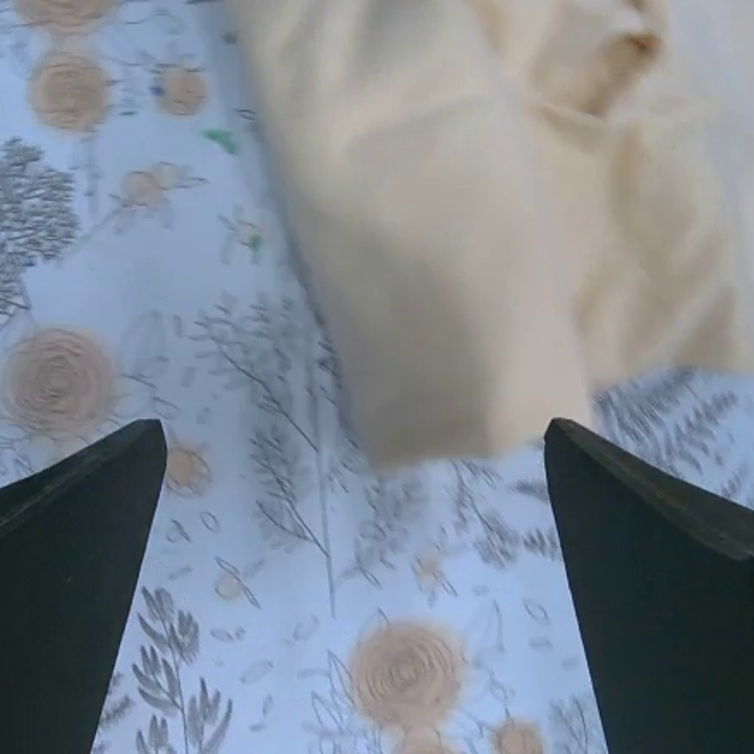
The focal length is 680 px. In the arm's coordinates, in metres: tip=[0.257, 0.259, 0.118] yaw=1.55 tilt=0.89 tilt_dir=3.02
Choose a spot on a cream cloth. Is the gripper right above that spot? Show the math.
Cream cloth: at (583, 160)
Where the gripper would land: (321, 403)
Gap right in the image: about 0.099 m
Gap up in the image: about 0.093 m
Image right, in the arm's axes = (cos(yaw), sin(yaw)) = (cos(1.55), sin(1.55)) = (0.021, 1.000)
Image up, in the arm's axes = (-sin(yaw), cos(yaw)) = (-1.000, 0.021)
Move = gap right * image right + gap up * image up = 0.099 * (0.021, 1.000) + 0.093 * (-1.000, 0.021) = (-0.091, 0.101) m
New position = tip + move = (0.257, 0.259) + (-0.091, 0.101) = (0.166, 0.360) m
Length of the move = sqrt((-0.091)^2 + 0.101^2) = 0.136 m
Lined up (within 0.02 m)? 0.136 >= 0.02, so no
